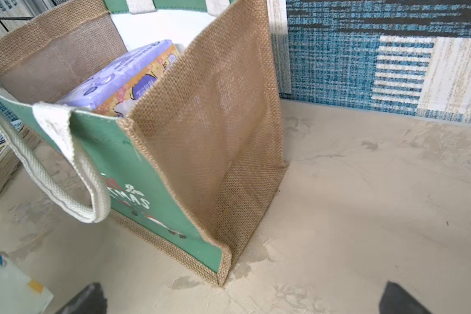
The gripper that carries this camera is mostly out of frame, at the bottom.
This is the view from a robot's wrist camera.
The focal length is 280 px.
Follow the gripper's pointing line: does it get within 3 centimetres of the bag near (182, 166)? Yes or no?
no
Please say whether the white handle near (52, 116) lies to the right of the robot's hand. Yes or no?
no
How far must the jaws travel forward to reach the level of the bag near (182, 166), in cm? Round it. Spell it out.
thirteen centimetres
Which way, up or down in its own camera frame, should the end effector shift to point directly at the white handle near (52, 116)?
up
If we only count the gripper's forward direction, how far is the white handle near (52, 116) from the fingertips, in cm? Round it. Spell it out.
ten centimetres
